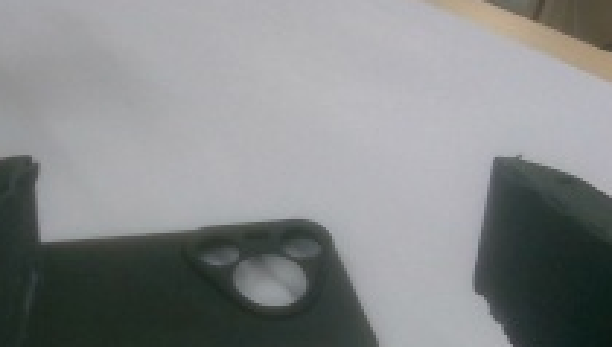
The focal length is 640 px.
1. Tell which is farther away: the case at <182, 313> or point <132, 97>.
point <132, 97>
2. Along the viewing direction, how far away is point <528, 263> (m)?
0.089 metres
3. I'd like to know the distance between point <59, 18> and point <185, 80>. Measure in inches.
4.8 inches
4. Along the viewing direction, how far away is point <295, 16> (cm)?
48.3 centimetres
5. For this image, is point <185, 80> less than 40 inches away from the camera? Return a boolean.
true
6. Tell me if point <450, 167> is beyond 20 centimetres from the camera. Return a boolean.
true
